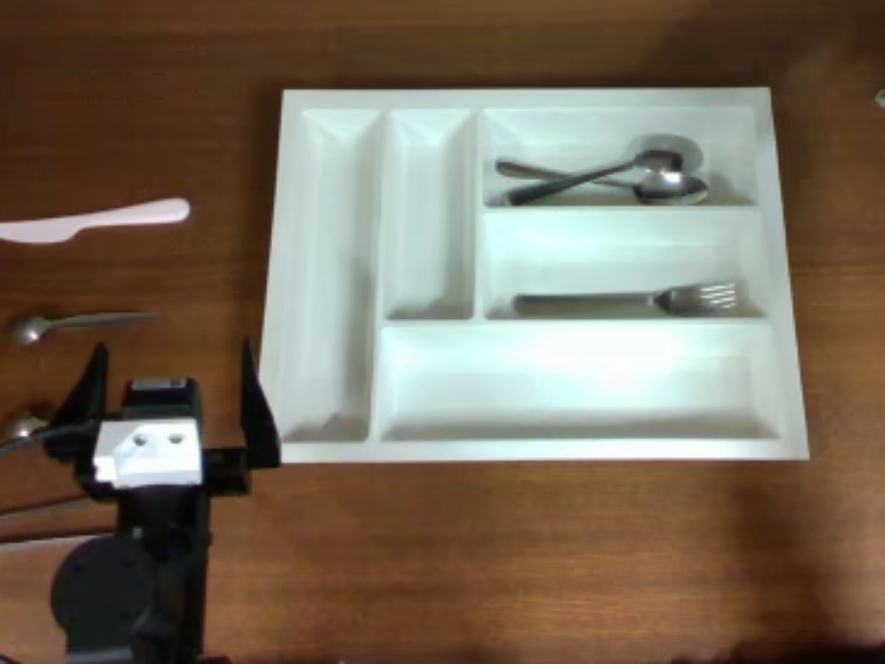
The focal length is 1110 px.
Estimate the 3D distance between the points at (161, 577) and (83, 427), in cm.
15.0
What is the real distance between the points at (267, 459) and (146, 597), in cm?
17.2
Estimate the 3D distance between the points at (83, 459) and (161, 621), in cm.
12.7
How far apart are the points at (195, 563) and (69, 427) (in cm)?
11.7
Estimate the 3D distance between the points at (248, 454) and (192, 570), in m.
0.089
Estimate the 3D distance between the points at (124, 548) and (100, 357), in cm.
18.5
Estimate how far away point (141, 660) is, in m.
0.593
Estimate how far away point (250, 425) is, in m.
0.713
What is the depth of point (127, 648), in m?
0.579
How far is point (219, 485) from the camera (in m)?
0.731
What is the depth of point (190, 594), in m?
0.671
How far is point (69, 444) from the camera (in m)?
0.695
